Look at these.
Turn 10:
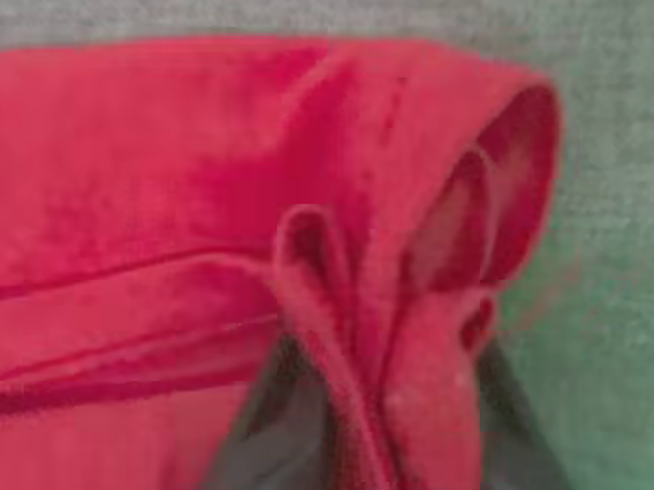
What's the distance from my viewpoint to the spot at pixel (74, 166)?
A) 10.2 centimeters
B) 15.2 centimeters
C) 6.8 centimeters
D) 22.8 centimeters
A
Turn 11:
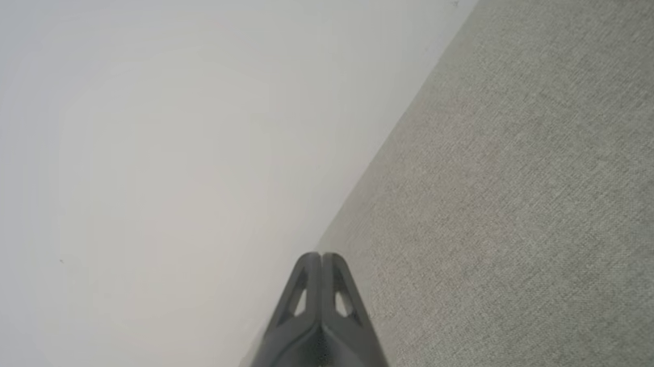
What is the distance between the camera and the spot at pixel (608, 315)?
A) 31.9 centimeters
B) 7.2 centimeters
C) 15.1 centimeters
C
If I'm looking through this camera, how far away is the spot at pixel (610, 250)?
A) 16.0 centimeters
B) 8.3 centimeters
A
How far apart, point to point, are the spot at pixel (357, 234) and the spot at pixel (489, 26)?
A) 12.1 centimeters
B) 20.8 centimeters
B
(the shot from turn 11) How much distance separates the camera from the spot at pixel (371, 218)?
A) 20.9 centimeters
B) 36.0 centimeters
B
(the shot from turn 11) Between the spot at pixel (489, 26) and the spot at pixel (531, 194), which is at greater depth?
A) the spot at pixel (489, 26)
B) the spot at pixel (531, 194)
A
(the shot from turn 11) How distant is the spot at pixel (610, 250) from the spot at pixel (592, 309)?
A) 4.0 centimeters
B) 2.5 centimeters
B
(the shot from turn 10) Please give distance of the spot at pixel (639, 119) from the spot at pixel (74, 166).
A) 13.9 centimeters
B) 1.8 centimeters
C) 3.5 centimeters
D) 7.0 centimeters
D
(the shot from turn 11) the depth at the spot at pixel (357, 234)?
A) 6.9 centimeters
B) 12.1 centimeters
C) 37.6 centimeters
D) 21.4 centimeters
C
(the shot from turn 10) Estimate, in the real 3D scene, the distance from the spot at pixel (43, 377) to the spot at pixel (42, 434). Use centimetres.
0.7 centimeters
